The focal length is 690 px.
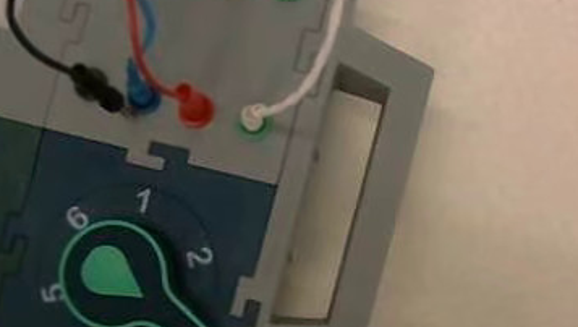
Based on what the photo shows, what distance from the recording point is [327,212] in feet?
1.15

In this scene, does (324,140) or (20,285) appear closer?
(20,285)

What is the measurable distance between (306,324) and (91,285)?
84mm

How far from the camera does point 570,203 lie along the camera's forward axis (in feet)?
1.17

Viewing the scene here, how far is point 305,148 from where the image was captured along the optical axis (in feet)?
0.90

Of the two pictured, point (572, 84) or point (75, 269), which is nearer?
point (75, 269)

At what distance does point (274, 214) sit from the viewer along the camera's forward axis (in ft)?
0.89

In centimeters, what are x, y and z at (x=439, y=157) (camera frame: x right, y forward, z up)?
(7.3, 36.0, 0.2)

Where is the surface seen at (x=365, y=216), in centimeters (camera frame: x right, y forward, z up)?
(2.8, 27.0, -2.1)

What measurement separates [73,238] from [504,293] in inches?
8.38

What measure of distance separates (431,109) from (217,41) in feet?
0.43

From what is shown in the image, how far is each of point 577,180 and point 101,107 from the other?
23.1 centimetres

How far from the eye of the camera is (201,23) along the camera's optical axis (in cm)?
28.2

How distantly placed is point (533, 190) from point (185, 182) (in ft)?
0.59

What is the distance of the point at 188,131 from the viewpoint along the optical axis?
0.28 metres

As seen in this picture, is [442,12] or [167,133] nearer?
[167,133]

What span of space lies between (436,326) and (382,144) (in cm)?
12.0

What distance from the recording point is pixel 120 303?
247 millimetres

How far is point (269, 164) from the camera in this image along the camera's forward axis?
0.897 ft

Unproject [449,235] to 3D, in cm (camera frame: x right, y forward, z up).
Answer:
(7.8, 35.4, -3.7)

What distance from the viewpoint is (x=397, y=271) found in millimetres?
352
